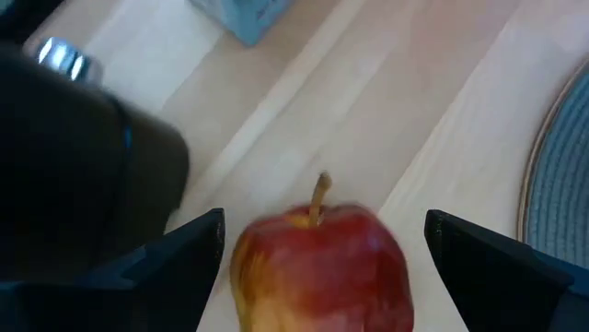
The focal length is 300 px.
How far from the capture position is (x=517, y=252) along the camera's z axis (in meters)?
0.072

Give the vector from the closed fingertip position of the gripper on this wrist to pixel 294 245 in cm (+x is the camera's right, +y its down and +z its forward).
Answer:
(-1.2, 1.6, 2.5)

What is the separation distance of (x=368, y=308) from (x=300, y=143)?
0.094 m

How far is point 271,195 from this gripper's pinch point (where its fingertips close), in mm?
67

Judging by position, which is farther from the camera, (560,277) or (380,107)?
(380,107)

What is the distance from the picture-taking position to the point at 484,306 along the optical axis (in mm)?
77

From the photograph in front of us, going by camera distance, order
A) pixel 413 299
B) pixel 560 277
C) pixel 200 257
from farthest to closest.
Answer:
pixel 413 299, pixel 200 257, pixel 560 277

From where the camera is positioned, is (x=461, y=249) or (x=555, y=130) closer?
(x=461, y=249)

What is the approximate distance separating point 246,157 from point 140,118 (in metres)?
0.060

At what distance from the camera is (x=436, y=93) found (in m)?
0.181

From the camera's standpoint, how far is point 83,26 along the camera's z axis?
19.2 cm

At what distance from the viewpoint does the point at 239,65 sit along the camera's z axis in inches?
7.31

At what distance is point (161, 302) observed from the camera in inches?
2.60

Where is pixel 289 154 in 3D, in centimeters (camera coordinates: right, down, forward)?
(-0.5, -0.9, 17.6)

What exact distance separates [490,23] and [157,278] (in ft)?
0.750

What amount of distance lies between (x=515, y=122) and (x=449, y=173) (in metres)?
0.053

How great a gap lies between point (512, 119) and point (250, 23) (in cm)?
16.4

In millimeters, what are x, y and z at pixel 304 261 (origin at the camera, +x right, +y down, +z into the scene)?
(3, 40, 130)

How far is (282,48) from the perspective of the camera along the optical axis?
0.187 metres

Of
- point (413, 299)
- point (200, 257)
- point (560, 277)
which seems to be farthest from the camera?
point (413, 299)

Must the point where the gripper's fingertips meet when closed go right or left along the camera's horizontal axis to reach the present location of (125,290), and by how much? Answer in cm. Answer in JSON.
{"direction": "left", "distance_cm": 4.2}

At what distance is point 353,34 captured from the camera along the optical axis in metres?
0.188

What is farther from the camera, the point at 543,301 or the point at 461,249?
the point at 461,249

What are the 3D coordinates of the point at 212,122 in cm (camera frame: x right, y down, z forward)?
(-5.1, -2.8, 18.0)

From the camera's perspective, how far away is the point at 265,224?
152 mm

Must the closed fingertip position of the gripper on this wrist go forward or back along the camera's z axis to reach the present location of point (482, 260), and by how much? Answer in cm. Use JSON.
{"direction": "back", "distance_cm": 3.2}

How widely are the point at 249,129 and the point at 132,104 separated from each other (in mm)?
75
